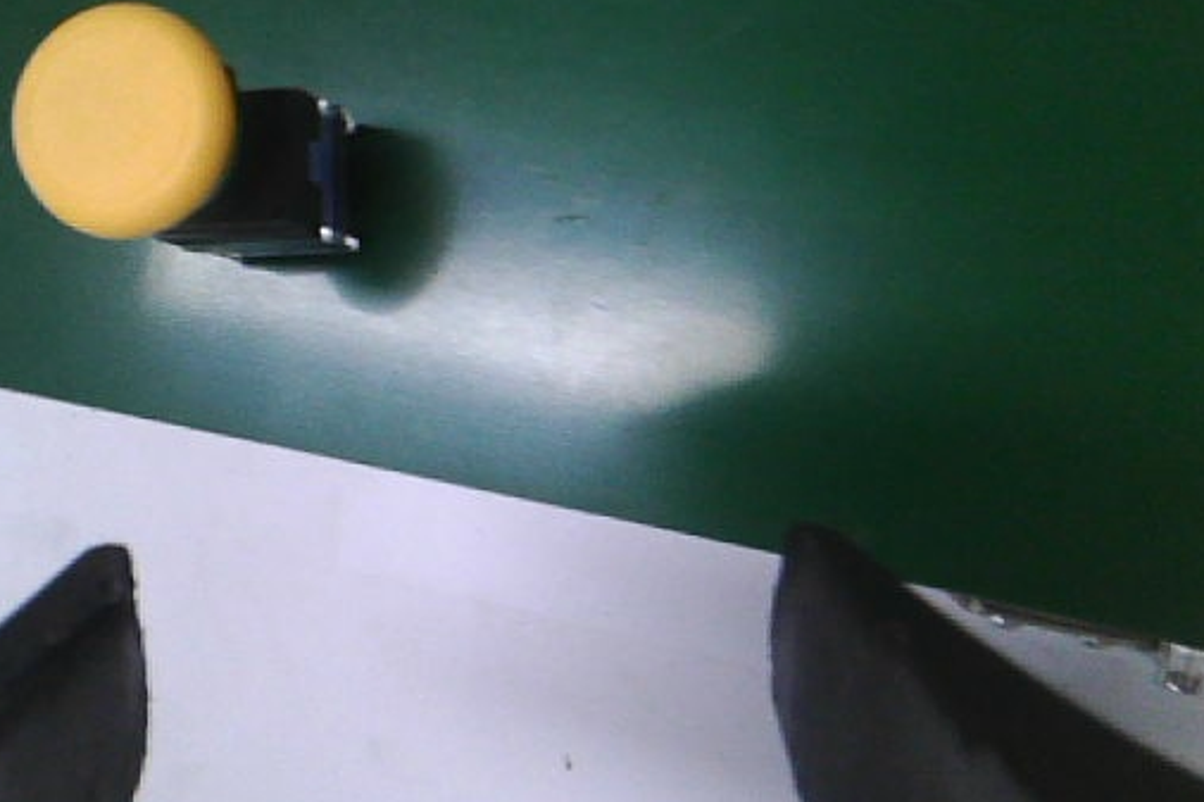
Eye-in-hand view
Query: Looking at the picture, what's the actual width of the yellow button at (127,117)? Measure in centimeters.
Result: 3.6 centimeters
